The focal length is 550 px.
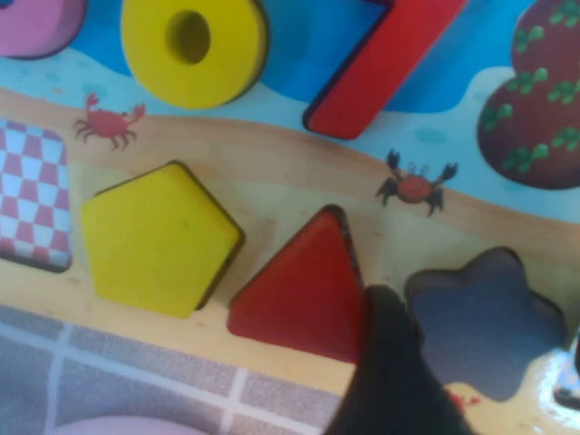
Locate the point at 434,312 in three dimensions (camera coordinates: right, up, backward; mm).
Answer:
(35, -20, -125)

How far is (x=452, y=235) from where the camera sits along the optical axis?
12.6cm

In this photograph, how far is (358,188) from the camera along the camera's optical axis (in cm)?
12.6

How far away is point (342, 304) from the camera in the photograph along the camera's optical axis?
0.128 metres

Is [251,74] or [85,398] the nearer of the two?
[251,74]

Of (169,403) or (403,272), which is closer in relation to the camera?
(403,272)

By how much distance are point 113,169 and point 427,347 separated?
8.5 cm

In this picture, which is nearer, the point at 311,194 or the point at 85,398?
the point at 311,194

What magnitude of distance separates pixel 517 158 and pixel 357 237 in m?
0.039

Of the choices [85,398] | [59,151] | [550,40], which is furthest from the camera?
[85,398]

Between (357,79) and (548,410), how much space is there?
0.092 meters

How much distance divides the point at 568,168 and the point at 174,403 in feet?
0.379

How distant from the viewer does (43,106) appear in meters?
0.132

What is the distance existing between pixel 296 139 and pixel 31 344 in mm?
95

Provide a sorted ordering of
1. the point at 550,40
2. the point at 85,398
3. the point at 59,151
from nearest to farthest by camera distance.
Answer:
the point at 550,40
the point at 59,151
the point at 85,398

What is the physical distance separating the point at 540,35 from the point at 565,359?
0.245ft

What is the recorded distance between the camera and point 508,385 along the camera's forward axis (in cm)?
12.7

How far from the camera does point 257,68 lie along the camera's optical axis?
118mm

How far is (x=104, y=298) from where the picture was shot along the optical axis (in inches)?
5.30

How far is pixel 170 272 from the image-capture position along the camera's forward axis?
0.427 ft

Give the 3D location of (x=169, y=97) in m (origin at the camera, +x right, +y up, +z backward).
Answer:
(-0.024, 0.027, -0.119)

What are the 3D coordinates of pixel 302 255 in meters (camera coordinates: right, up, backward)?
(0.005, -0.007, -0.126)

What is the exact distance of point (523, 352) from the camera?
12.4 cm
